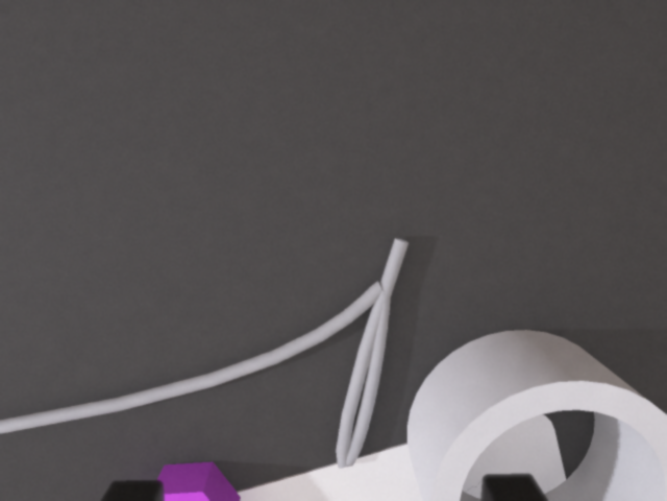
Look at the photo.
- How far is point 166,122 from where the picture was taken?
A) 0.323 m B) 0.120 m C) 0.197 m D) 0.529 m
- C
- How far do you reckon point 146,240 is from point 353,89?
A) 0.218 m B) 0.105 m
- B
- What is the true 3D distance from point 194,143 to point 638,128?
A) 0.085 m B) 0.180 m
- B
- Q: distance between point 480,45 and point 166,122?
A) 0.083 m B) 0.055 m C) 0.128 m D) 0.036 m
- C
